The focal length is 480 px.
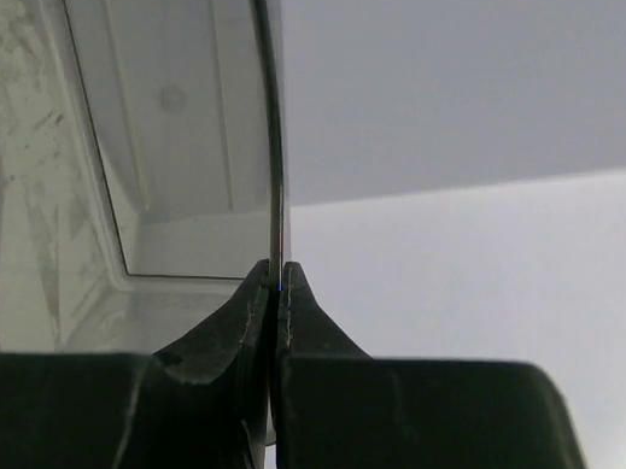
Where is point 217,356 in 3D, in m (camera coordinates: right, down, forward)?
(-0.015, 0.019, 0.076)

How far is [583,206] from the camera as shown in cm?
70.6

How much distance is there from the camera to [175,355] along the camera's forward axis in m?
0.076

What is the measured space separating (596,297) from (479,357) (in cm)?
18.6

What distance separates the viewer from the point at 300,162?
0.681 meters

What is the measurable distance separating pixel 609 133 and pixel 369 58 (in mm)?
347

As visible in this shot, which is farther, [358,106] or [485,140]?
[485,140]

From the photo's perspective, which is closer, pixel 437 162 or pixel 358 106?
pixel 358 106

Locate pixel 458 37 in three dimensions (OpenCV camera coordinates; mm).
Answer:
(163, -219, 522)

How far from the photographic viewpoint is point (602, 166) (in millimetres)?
683

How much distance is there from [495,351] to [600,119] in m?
0.330

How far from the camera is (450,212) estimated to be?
2.437ft

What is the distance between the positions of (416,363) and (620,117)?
71.0cm

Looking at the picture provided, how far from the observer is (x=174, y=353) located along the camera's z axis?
0.077 m

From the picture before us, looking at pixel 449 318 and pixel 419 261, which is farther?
pixel 419 261

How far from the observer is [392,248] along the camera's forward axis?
728 millimetres

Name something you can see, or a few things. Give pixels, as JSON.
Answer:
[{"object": "clear container", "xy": [165, 105]}]

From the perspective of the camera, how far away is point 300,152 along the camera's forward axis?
66.6cm
